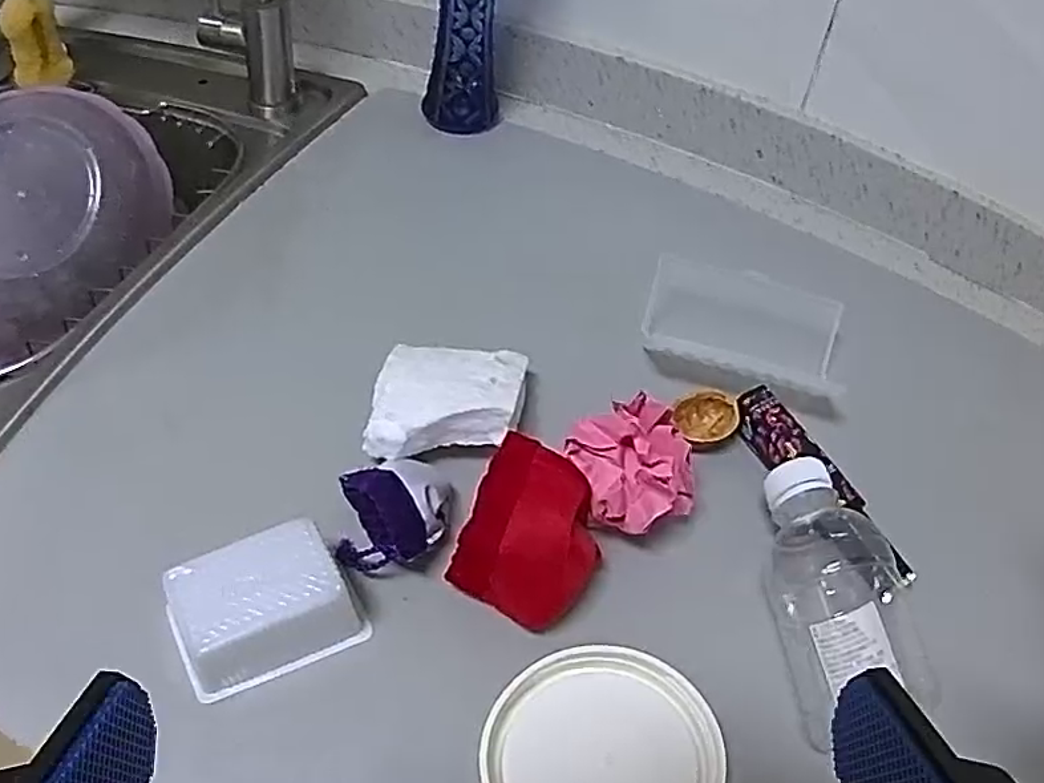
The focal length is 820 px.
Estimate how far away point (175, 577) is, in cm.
30.1
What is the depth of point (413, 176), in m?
0.517
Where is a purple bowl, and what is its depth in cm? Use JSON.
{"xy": [33, 205], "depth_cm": 42.6}
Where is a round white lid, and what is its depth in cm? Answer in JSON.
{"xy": [602, 751], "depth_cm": 31.0}
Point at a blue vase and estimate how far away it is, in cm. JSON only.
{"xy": [461, 104], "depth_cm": 53.1}
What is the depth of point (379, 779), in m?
0.299
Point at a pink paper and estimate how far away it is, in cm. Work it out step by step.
Location: (638, 463)
Endpoints: (612, 410), (656, 521)
Size in pixels = √((656 - 612)² + (521 - 410)²) = 119 px
True size ≈ 5.2 cm
Depth = focal length × true size / size in pixels = 820 × 5.2 / 119 = 35.8 cm
